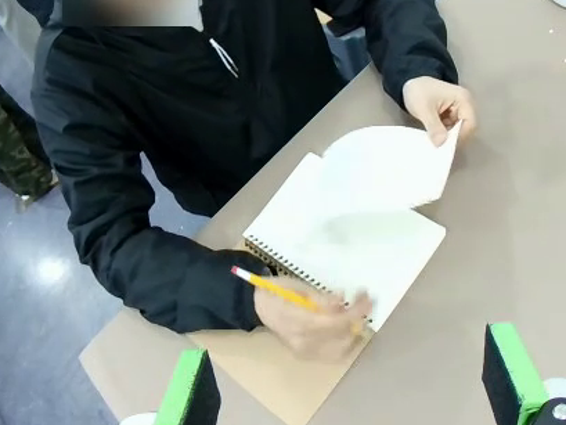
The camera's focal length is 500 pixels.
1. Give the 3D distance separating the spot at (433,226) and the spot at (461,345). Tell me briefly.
5.5 inches or so.
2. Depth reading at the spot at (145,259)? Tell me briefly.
22.9 inches, roughly.
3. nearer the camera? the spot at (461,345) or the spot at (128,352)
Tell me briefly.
Looks like the spot at (461,345).
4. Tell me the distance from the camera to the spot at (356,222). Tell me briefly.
Roughly 23.3 inches.
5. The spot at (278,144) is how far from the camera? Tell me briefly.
Estimated at 28.6 inches.
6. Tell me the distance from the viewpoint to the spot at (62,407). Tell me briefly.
It's roughly 62.5 inches from the lens.
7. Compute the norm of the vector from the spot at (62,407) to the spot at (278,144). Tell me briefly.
Around 55.6 inches, point to point.
